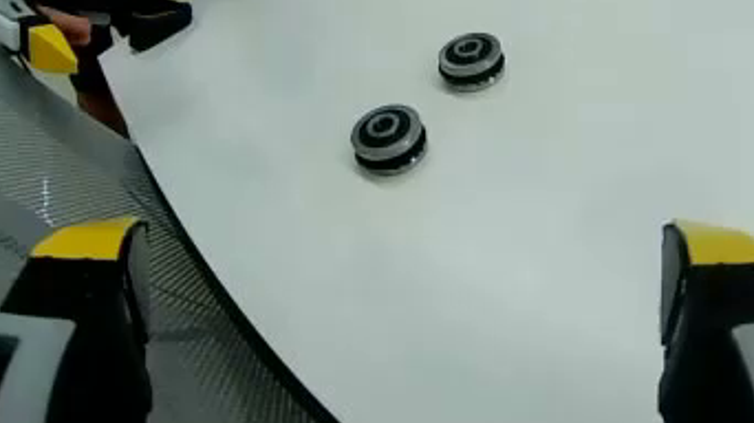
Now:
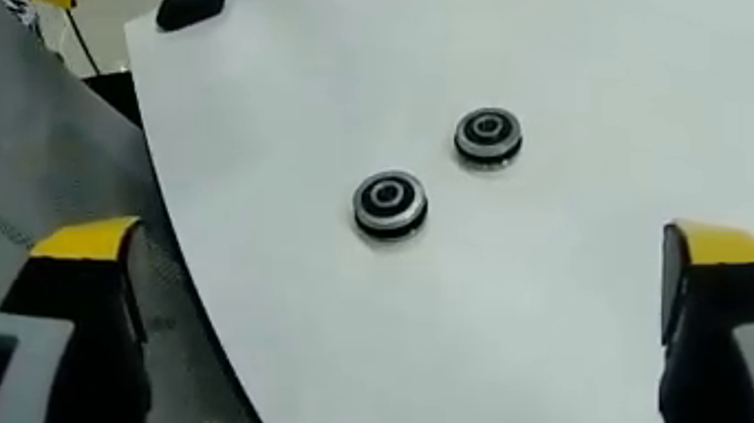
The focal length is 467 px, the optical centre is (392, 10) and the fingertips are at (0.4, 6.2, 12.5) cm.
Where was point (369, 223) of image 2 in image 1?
[368, 156]
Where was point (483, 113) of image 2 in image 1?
[463, 38]
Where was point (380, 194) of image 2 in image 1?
[376, 127]
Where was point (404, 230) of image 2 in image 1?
[404, 158]
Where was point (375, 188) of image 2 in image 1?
[371, 122]
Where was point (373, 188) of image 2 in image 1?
[369, 123]
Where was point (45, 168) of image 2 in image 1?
[37, 177]
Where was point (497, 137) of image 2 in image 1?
[478, 56]
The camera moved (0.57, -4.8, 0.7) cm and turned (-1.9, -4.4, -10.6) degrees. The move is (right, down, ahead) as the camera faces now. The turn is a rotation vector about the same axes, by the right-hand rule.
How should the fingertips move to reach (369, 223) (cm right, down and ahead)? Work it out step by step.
In image 1: (368, 156)
Lens distortion: too large to triangulate
Depth by eye ≈ 24.0 cm
Right of the camera ≈ -1.3 cm
Down from the camera ≈ 11.9 cm
From the fingertips = (right, down, depth) - fingertips = (-1.3, 11.9, 24.0) - (0.4, 6.2, 12.5) = (-1.7, 5.7, 11.5) cm
Is that point where the fingertips would close? no
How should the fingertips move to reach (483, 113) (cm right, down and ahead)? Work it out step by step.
In image 1: (463, 38)
Lens distortion: small
Without the rotation = (463, 38) rotated by (1.9, 4.4, 10.6) degrees = (495, 39)
Parallax in y = 39 - 113 = -74 px
Pixels from centre = 39 - 10 = 29 px
Depth = (focal length * move down - pixels from centre * move ahead) / parallax = (467 * (-4.8) - 29 * 0.7) / (-74) = (-2241.6 - 20.3) / (-74) = -2261.9 / (-74) = 30.6 cm
Right of the camera ≈ 6.2 cm
Down from the camera ≈ 7.0 cm
From the fingertips = (right, down, depth) - fingertips = (6.2, 7.0, 30.6) - (0.4, 6.2, 12.5) = (5.8, 0.8, 18.1) cm
Is that point where the fingertips would close? no
